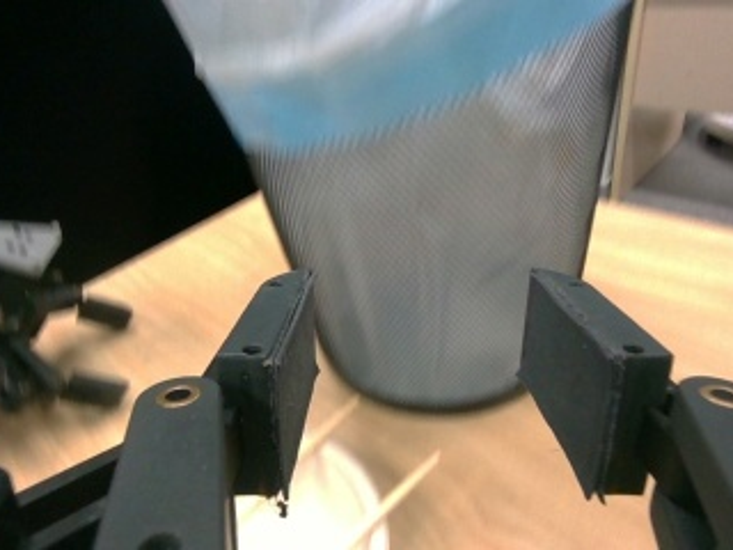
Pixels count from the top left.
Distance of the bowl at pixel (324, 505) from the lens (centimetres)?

27.6cm

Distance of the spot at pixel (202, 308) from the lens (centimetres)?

45.1cm

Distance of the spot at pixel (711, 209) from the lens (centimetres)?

146.8cm

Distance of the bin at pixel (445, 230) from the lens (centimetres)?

23.1cm

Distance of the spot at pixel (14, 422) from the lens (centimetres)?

37.4cm

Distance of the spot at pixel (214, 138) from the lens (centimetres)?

151.0cm

